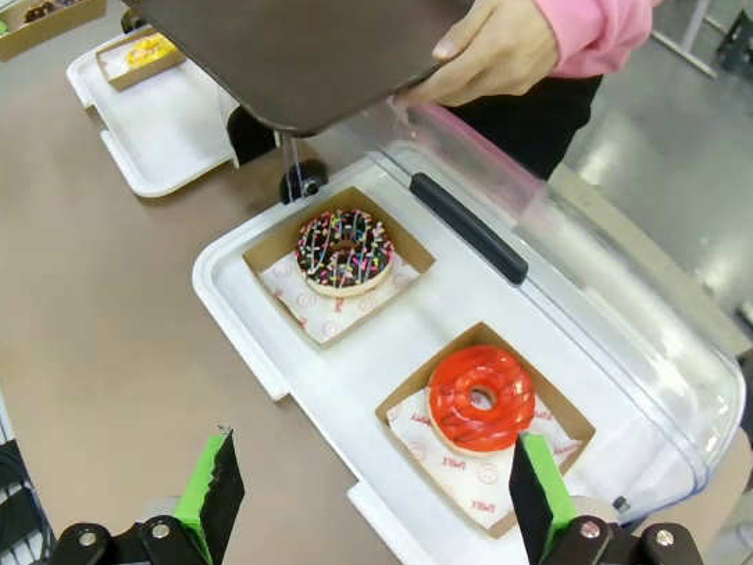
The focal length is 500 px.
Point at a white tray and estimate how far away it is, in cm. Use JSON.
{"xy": [164, 136], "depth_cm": 61.8}
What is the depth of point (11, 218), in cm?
56.7
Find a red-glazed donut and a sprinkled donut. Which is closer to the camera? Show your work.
Red-glazed donut: at (477, 431), depth ≈ 38.9 cm
Sprinkled donut: at (343, 247), depth ≈ 47.7 cm
Comparison: 38.9 < 47.7
Closer: red-glazed donut
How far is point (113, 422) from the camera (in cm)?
43.1
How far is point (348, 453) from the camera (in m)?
0.410
